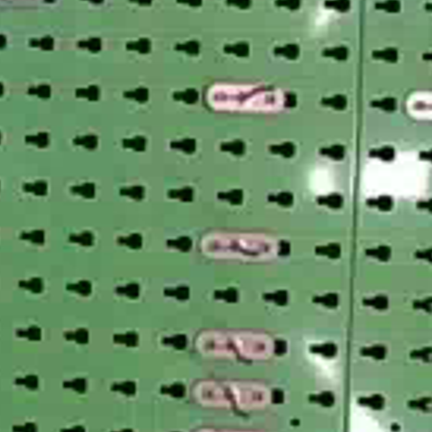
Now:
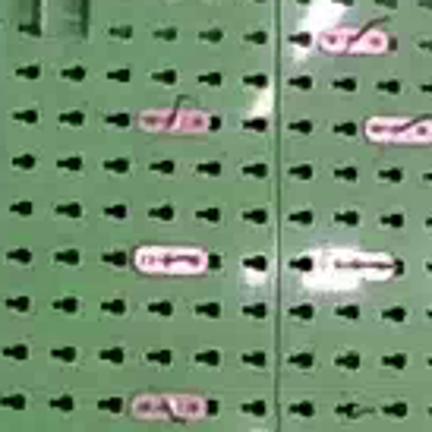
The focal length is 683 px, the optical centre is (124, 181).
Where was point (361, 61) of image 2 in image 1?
out of view
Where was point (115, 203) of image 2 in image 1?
[187, 39]
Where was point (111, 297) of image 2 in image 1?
[182, 136]
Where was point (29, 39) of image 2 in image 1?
out of view
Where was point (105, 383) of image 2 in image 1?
[175, 221]
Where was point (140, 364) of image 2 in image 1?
[211, 203]
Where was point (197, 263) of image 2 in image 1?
[272, 100]
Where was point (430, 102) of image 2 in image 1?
out of view
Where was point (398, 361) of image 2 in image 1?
out of view
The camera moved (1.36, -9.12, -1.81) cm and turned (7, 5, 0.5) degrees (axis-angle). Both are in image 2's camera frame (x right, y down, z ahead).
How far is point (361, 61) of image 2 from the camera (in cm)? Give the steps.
In image 1: out of view, so can't triangulate
Depth by eye ~ 83.4 cm
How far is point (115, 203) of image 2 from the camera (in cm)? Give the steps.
In image 1: (187, 39)
Lens distortion: small
Corrected for the turn = (187, 39) rotated by (-7, -5, -0.5) degrees = (126, 124)
Disparity in y = 124 - 203 = -79 px
Pixels from centre = 124 - 181 = -57 px
Depth = (focal length * move down - pixels from centre * move ahead) / disparity = (683 * (-9.12) - (-57) * (-1.81)) / (-79) = (-6228.96 - 103.17) / (-79) = -6332.13 / (-79) = 80.2 cm
